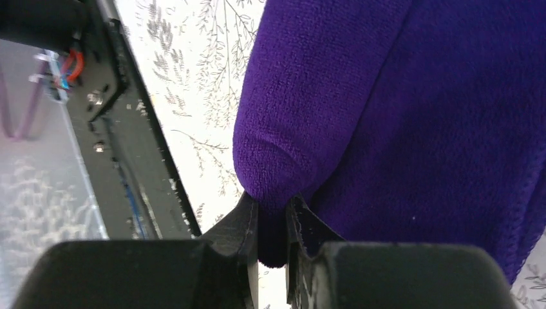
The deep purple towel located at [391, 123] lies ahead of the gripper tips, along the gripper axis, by 0.015 m.
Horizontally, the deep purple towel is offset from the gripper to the right.
